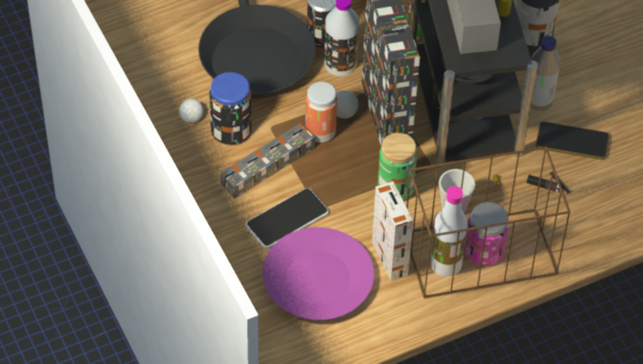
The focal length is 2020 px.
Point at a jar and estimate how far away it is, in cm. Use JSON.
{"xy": [397, 162], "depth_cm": 386.4}
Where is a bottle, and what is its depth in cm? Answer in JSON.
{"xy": [449, 241], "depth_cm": 377.1}
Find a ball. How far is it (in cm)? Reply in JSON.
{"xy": [346, 104], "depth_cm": 404.7}
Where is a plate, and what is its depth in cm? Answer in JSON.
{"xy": [318, 273], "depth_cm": 385.8}
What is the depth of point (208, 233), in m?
3.494
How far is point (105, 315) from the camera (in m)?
4.609
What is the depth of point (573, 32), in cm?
424.0
